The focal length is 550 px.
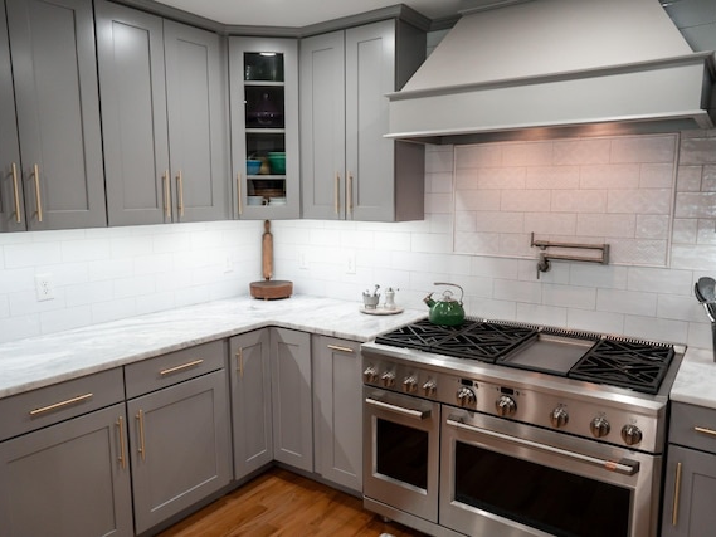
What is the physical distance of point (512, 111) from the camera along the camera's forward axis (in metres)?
2.22

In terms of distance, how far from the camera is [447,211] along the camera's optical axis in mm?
3025

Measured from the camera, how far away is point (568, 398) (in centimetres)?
206

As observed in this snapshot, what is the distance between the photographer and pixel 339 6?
274cm

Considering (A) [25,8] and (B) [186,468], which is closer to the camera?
(A) [25,8]

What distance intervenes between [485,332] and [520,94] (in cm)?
114

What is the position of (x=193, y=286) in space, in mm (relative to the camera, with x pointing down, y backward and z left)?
(107, -3346, 999)

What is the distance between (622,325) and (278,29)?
7.74 feet

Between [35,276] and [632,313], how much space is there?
2.79m

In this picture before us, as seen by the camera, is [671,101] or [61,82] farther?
[61,82]

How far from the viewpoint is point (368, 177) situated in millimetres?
2936

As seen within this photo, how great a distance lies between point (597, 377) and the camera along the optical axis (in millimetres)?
2077

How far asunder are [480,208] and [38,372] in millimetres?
2143

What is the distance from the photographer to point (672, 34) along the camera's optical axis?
79.2 inches

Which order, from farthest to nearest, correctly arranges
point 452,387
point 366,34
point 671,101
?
point 366,34, point 452,387, point 671,101

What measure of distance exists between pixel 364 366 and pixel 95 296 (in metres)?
1.44

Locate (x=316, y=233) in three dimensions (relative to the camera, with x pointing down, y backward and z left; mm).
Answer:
(-226, -3544, 267)

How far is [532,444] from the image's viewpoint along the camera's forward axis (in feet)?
7.01

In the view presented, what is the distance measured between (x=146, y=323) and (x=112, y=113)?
1.05m

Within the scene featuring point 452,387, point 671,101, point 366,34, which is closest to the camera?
point 671,101

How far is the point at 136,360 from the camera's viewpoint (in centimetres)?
233

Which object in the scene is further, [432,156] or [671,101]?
[432,156]

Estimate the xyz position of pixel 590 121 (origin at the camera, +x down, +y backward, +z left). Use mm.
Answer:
(-548, -2064, -867)
